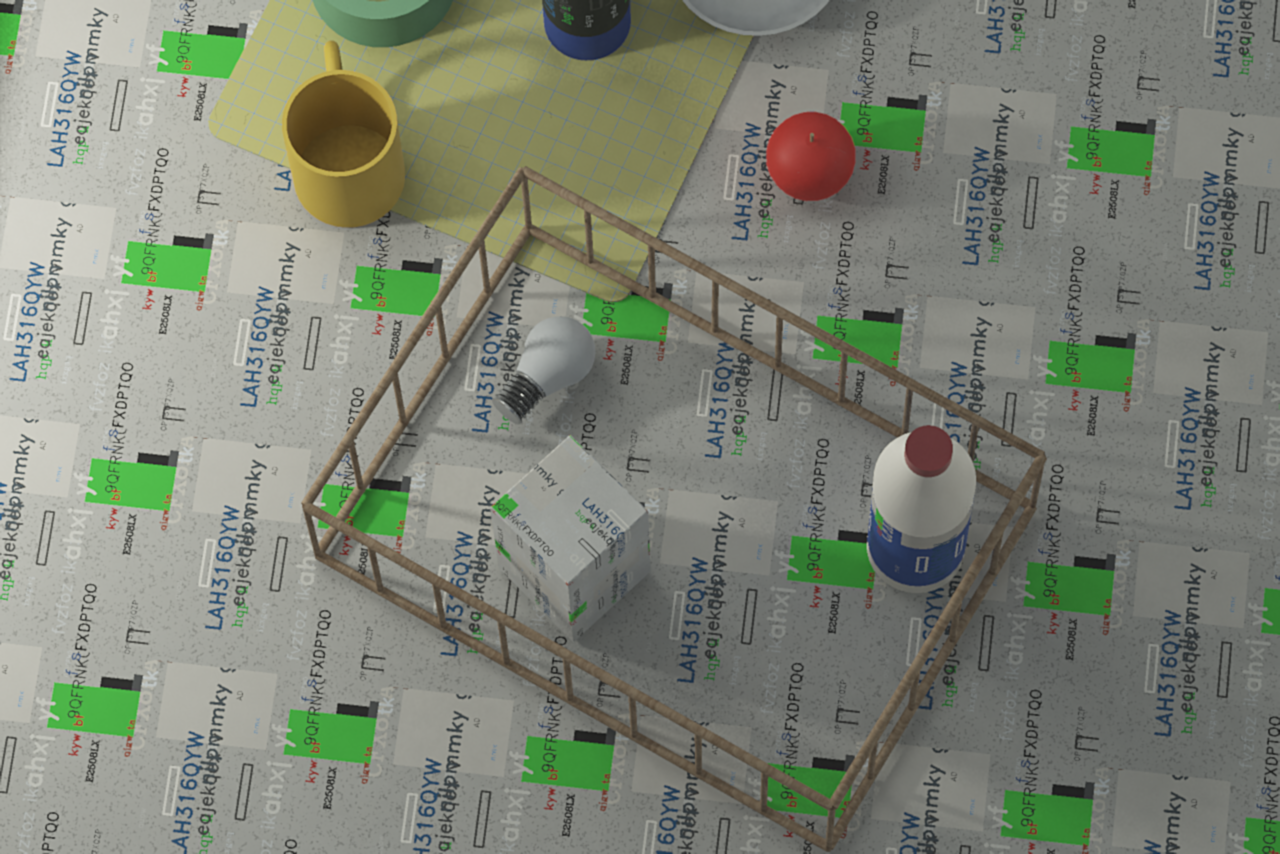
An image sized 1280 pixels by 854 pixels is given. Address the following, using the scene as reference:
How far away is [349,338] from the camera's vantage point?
322.6 centimetres

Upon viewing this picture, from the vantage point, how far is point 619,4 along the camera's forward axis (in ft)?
10.584

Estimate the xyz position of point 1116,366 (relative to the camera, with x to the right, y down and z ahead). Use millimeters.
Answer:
(318, -40, 3211)

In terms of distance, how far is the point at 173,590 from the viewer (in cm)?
316.9

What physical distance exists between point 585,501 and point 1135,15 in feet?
1.826

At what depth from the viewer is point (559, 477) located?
120.21 inches

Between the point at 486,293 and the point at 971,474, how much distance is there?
1.264 feet

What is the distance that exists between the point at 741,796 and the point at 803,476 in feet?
0.741

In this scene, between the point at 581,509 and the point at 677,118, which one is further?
the point at 677,118

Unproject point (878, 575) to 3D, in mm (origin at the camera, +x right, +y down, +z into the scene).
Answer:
(157, 98, 3163)

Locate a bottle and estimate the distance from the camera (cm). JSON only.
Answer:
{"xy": [920, 510], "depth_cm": 301.7}

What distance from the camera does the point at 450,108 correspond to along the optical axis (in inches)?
129.02

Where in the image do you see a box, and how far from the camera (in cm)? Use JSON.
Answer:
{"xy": [571, 538], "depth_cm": 304.0}

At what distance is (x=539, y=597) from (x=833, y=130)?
14.76 inches

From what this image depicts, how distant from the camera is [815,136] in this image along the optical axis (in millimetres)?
3209

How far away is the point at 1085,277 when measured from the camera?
323.3cm

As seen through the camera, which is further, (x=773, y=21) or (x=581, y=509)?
(x=773, y=21)

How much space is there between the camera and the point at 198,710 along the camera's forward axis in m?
3.142
